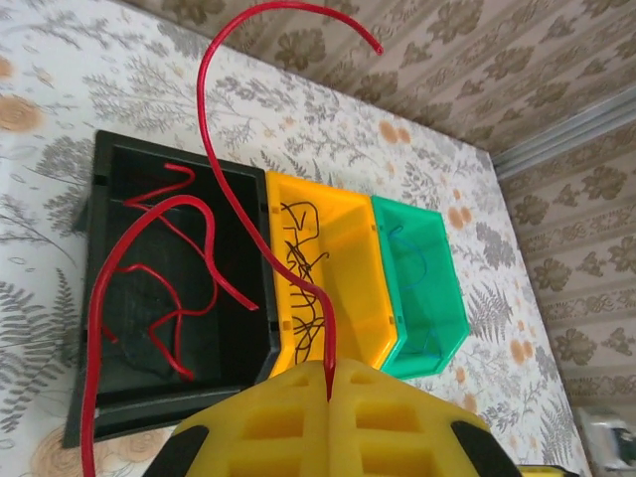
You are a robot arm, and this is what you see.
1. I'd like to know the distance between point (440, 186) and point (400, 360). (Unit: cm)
About 35.1 cm
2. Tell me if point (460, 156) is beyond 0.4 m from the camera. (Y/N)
Y
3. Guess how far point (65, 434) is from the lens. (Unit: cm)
About 20.9 cm
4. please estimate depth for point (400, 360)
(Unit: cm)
About 38.7 cm
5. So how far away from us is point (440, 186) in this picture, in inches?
About 25.3 in
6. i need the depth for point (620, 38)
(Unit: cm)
About 55.2 cm
